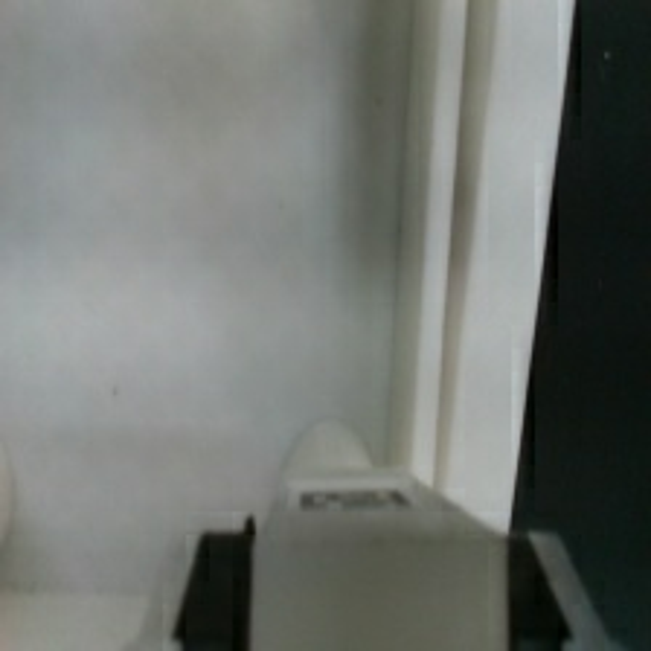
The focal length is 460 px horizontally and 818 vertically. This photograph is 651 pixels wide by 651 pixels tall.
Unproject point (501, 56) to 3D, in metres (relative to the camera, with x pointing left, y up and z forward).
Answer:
(-0.044, 0.038, 0.119)

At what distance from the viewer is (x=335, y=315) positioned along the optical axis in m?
0.149

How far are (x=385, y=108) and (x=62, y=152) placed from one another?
0.096 m

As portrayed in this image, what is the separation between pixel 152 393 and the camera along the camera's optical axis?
0.146 m

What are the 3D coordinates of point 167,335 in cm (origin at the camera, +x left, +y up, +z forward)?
(5.1, -0.3, 14.4)

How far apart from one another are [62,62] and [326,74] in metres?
0.076

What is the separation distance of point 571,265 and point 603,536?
0.198 ft

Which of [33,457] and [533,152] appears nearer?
[533,152]

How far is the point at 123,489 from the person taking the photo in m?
0.149

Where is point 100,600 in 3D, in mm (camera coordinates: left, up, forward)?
(75, -51, 150)

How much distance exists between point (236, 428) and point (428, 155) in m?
0.077

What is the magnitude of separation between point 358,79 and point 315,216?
0.089 ft

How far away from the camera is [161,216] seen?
14.0cm

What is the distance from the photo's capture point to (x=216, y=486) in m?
0.152

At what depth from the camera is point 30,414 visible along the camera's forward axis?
0.143 metres

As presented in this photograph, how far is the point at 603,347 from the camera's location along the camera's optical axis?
0.162 m

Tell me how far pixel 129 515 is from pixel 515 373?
0.401 feet

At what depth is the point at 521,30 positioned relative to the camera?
0.118 meters

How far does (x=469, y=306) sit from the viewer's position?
12.6cm

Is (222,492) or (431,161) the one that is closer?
(431,161)

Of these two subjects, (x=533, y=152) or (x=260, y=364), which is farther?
(x=260, y=364)
